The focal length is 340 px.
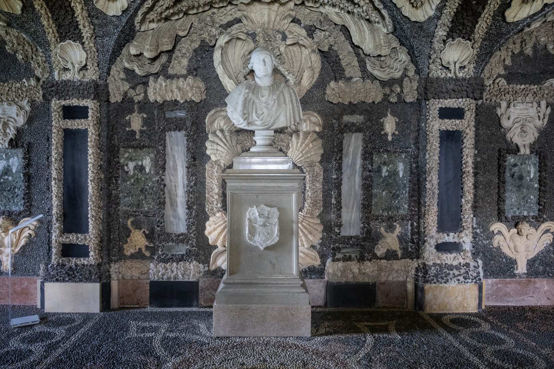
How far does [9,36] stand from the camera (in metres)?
3.08

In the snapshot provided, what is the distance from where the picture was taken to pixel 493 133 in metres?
3.16

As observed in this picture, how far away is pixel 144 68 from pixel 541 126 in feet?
12.0

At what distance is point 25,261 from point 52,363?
4.91 ft

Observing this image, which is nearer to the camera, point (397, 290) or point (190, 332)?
point (190, 332)

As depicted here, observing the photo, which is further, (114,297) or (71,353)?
(114,297)

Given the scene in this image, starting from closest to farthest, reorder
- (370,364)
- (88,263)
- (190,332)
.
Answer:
(370,364), (190,332), (88,263)

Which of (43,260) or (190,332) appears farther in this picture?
(43,260)

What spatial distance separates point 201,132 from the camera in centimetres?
313

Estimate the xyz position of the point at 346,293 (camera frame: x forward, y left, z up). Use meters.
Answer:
(3.08, -0.63, -0.98)

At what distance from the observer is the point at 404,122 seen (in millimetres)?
3121

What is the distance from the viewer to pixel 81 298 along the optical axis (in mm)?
2928

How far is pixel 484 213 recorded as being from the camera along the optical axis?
3156mm

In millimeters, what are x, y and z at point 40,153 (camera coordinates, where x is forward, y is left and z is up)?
(3156, 2177, 282)

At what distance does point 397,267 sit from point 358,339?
0.95 metres

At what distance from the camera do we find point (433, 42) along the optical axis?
2.94 m

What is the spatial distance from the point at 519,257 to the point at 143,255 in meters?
3.46

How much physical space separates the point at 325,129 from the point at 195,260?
168 centimetres

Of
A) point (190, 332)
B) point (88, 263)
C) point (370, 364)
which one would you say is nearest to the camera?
point (370, 364)

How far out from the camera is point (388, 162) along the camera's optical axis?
3115 millimetres

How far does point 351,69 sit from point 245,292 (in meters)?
2.13

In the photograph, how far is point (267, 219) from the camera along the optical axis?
2379 mm

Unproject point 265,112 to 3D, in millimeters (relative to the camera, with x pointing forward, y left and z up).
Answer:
(2662, 92, 557)
